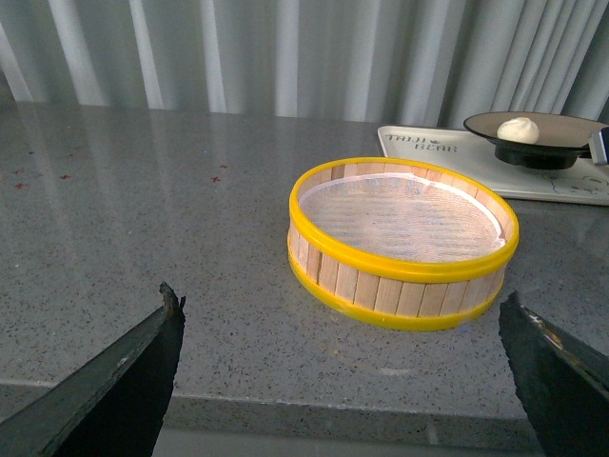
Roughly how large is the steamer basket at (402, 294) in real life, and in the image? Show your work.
Actual size ≈ 18.3 cm
Opposite edges: (290, 222), (505, 265)
Apparent size = √((505 − 290)² + (265 − 222)²) = 219 px
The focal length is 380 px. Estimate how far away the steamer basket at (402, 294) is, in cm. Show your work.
Depth = focal length × actual size / apparent size = 380 × 18.3 / 219 = 31.8 cm
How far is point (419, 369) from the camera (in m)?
0.281
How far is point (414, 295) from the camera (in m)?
0.295
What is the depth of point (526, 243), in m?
0.442
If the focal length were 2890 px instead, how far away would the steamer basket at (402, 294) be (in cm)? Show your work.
Depth = focal length × actual size / apparent size = 2890 × 18.3 / 219 = 241.5 cm
